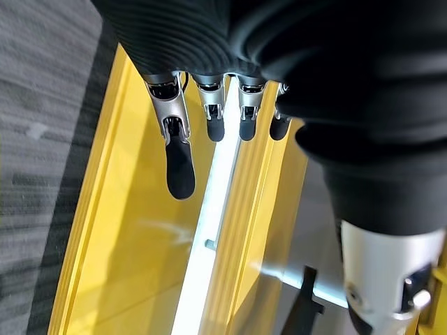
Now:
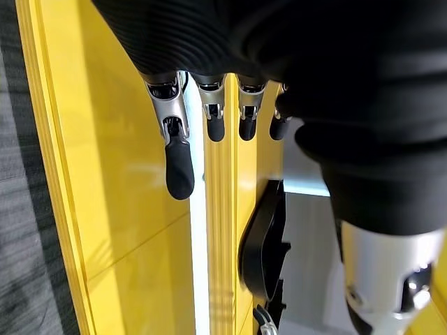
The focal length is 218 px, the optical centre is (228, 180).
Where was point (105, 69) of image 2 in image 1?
[155, 144]
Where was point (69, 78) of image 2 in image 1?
[126, 148]
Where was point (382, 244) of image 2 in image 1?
on the gripper
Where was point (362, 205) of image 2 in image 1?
on the gripper
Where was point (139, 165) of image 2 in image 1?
[153, 226]
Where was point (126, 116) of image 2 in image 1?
[158, 182]
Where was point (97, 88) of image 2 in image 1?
[143, 158]
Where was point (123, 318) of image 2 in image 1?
out of view
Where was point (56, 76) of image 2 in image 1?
[117, 146]
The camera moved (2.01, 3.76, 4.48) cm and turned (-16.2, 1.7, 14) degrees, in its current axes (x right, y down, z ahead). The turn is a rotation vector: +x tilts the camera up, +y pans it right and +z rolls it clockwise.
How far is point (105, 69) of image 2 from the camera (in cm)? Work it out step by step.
Match in image 1: (155, 144)
Lens distortion: small
Corrected for the turn = (155, 144) rotated by (16.2, -1.7, -14) degrees = (126, 98)
Parallax in y = 98 - 69 = 29 px
Pixels from centre = 98 - 180 = -82 px
Depth = (focal length × move down - pixels from centre × move ahead) / parallax = (218 × 3.76 - (-82) × 4.48) / 29 = (819.68 - (-367.36)) / 29 = 1187.04 / 29 = 40.9 cm
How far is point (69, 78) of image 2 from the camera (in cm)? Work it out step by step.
Match in image 1: (126, 148)
Lens distortion: small
Corrected for the turn = (126, 148) rotated by (16.2, -1.7, -14) degrees = (98, 110)
Parallax in y = 110 - 78 = 32 px
Pixels from centre = 110 - 180 = -70 px
Depth = (focal length × move down - pixels from centre × move ahead) / parallax = (218 × 3.76 - (-70) × 4.48) / 32 = (819.68 - (-313.6)) / 32 = 1133.28 / 32 = 35.4 cm
